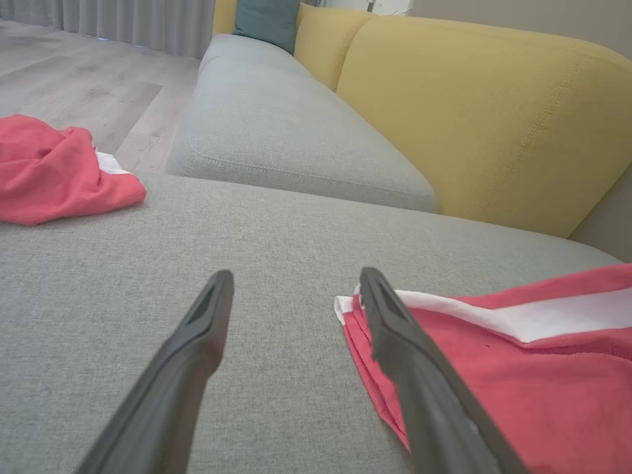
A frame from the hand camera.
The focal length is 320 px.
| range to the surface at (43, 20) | 2679 mm |
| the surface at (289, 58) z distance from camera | 1886 mm |
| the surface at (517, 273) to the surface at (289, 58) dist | 1882 mm |
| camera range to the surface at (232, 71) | 1083 mm |
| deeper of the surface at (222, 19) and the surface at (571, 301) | the surface at (222, 19) |
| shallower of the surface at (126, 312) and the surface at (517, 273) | the surface at (126, 312) |
